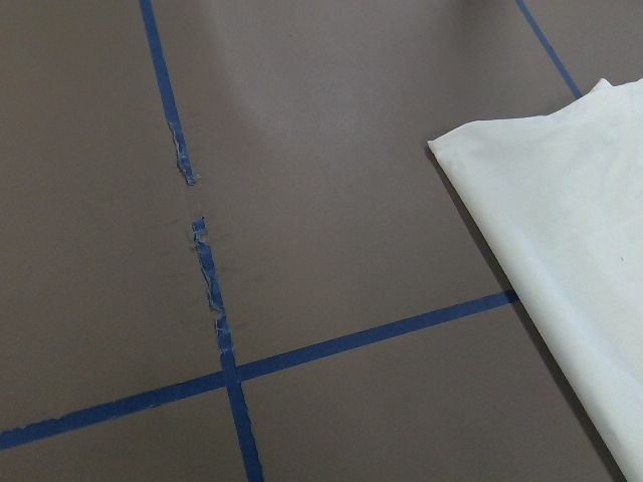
Which is the closer of the two, the point at (331, 311) or the point at (442, 194)?
[a] the point at (442, 194)
[b] the point at (331, 311)
[b]
